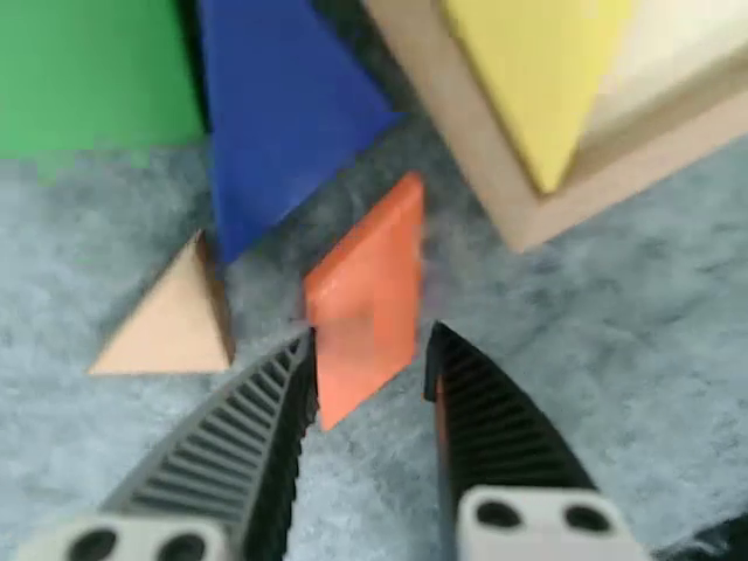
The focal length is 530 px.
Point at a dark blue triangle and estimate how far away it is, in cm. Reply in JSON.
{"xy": [279, 118], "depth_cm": 9.3}
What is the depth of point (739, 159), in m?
0.117
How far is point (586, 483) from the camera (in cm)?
8.1
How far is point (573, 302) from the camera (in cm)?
13.6
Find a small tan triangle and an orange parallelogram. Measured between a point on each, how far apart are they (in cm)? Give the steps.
Small tan triangle: pixel (177, 323), depth ≈ 11.3 cm
Orange parallelogram: pixel (368, 281), depth ≈ 11.6 cm
Offset in the image plane ≈ 4.2 cm
Depth offset = 11.6 - 11.3 = 0.3 cm
Total distance = √(offset in the image plane² + depth offset²) = √(4.2² + 0.3²) = 4.2 cm
